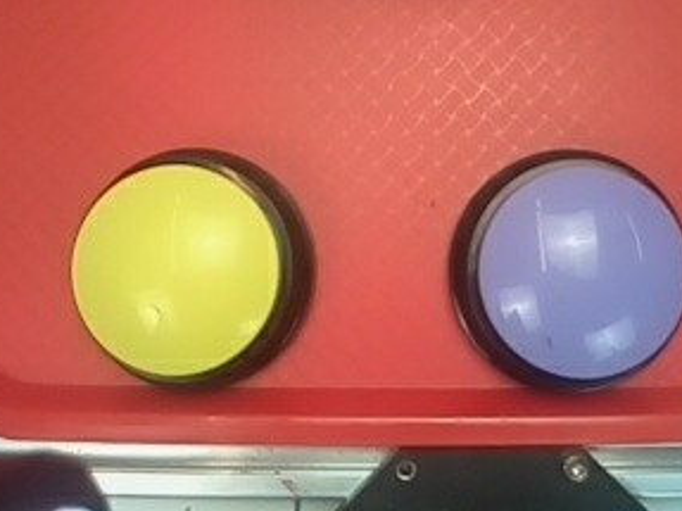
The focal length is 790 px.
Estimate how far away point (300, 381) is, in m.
0.29
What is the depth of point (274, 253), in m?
0.26
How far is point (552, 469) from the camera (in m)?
0.27
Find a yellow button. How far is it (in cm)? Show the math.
Pixel: (177, 253)
Edge pixels: (102, 345), (252, 195)
Span in pixels = sqrt((252 - 102)^2 + (345 - 195)^2) = 212 px
Actual span ≈ 6.8 cm
Depth = focal length * actual span / span in pixels = 790 * 6.8 / 212 = 25.3 cm
